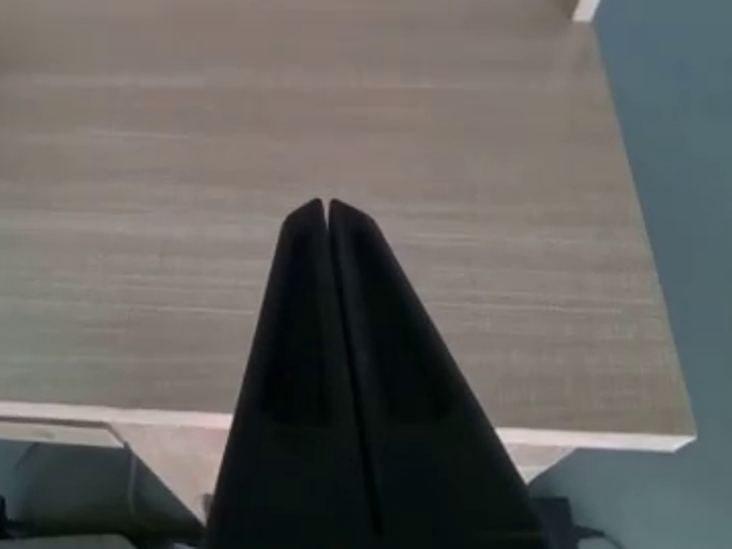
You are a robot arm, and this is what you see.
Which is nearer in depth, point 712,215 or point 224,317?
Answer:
point 224,317
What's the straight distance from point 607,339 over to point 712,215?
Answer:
approx. 1.127 m
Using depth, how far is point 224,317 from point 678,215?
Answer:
approx. 1.219 m
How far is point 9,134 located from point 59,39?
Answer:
approx. 0.107 m
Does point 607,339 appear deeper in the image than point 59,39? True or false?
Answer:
false
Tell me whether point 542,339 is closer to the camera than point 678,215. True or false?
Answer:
true
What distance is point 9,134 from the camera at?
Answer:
approx. 0.462 m
